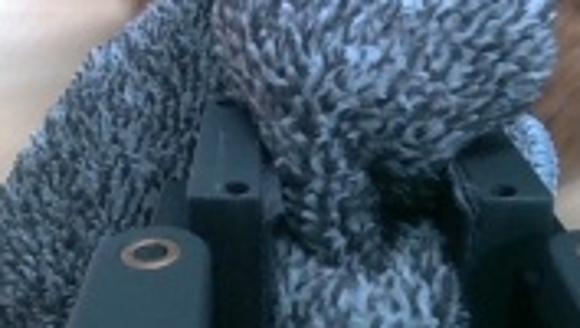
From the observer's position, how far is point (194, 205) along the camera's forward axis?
0.081 m

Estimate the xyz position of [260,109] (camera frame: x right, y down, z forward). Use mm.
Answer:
(-4, -7, 89)

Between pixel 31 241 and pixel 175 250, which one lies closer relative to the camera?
pixel 175 250

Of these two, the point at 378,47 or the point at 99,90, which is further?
the point at 99,90

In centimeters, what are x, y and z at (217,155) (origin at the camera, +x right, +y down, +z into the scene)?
(-0.9, -0.1, 8.9)

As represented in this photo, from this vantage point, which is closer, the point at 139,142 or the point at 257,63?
the point at 257,63

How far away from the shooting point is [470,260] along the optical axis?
8.2cm

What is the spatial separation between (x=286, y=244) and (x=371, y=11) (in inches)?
1.20

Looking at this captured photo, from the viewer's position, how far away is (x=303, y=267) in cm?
8.6

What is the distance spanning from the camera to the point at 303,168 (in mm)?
87

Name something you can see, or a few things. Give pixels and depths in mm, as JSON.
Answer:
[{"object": "cloth", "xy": [371, 60], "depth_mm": 85}]

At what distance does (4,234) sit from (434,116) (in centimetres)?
8.5

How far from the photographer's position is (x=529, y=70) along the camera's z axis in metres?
0.089

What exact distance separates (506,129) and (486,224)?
2.1cm

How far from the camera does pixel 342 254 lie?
0.086 m

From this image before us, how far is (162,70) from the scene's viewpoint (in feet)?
0.385

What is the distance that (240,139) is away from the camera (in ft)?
0.302
